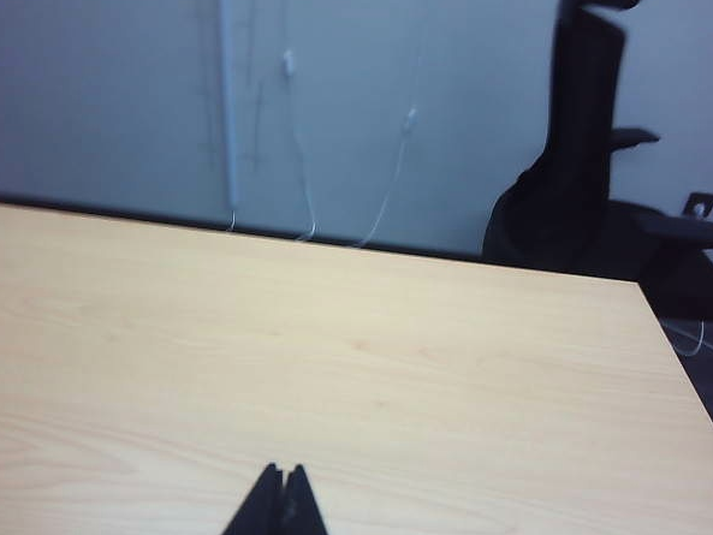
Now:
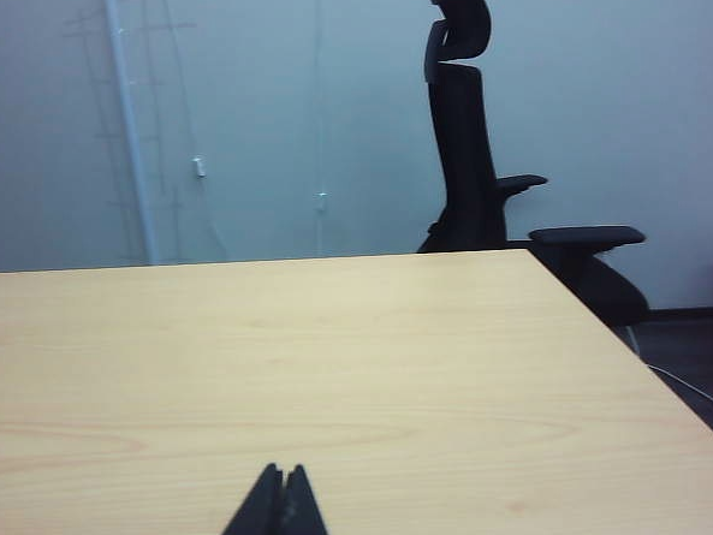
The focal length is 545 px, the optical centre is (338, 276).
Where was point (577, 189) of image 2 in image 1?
[689, 150]
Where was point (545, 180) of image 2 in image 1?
[658, 138]
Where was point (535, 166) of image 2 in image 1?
[650, 118]
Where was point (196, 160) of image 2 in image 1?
[286, 57]
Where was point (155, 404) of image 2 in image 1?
[276, 440]
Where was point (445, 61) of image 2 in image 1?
[588, 9]
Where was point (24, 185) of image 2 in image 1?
[113, 58]
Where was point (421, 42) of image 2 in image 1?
out of view
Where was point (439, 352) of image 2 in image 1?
[543, 425]
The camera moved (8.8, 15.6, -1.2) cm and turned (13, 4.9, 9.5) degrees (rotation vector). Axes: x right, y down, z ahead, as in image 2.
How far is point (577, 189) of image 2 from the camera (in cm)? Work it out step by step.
Same point in image 1: (689, 150)
Lens distortion: small
With the camera's turn undone = (689, 150) rotated by (-13, -4.9, -9.5) degrees = (602, 231)
Shift in y = 231 − 189 = 42 px
Pixels from centre = 231 − 276 = -45 px
Depth = (focal length × move down − pixels from centre × move ahead) / shift = (545 × 15.6 − (-45) × (-1.2)) / 42 = (8502 − 54) / 42 = 8448 / 42 = 201.1 cm
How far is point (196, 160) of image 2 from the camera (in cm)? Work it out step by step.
Same point in image 1: (286, 57)
Lens distortion: small
With the camera's turn undone = (286, 57) rotated by (-13, -4.9, -9.5) degrees = (219, 203)
Shift in y = 203 − 160 = 43 px
Pixels from centre = 203 − 276 = -73 px
Depth = (focal length × move down − pixels from centre × move ahead) / shift = (545 × 15.6 − (-73) × (-1.2)) / 43 = (8502 − 87.6) / 43 = 8414.4 / 43 = 195.7 cm
